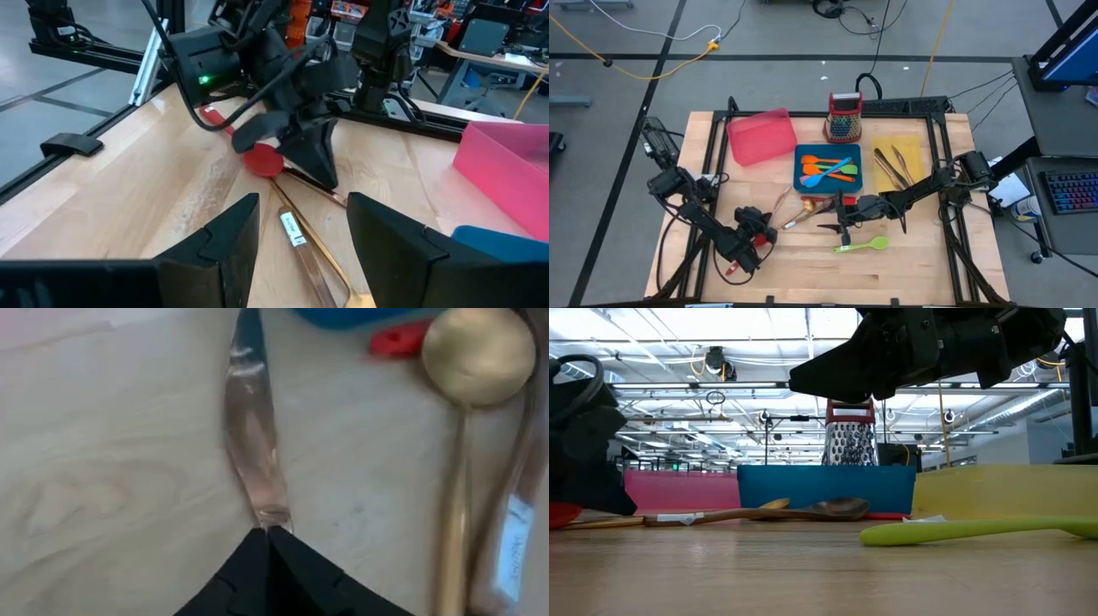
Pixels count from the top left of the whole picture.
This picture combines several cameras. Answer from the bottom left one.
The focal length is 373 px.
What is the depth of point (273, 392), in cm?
13.6
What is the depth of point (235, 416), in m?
0.127
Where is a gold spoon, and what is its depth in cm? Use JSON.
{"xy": [473, 369], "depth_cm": 14.1}
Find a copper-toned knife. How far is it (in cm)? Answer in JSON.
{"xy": [252, 426], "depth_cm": 12.5}
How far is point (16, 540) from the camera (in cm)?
10.7
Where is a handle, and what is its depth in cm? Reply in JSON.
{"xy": [263, 520], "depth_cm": 11.0}
